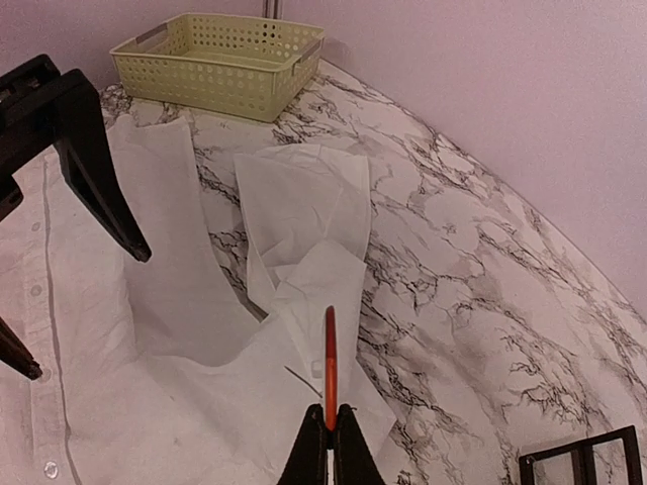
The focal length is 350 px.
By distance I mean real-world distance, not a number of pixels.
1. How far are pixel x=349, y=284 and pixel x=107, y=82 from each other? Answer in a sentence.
Pixel x=349, y=284 and pixel x=107, y=82 sit about 59.5 cm from each other.
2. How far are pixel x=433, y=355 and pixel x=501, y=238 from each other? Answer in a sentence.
Pixel x=433, y=355 and pixel x=501, y=238 sit about 17.5 cm from each other.
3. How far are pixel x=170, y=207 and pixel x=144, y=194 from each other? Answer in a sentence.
Pixel x=170, y=207 and pixel x=144, y=194 sit about 4.0 cm from each other.
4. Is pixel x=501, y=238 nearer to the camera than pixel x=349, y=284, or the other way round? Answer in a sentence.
Between pixel x=349, y=284 and pixel x=501, y=238, the lens is nearest to pixel x=349, y=284.
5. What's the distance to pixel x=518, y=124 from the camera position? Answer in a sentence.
The camera depth at pixel x=518, y=124 is 37.6 cm.
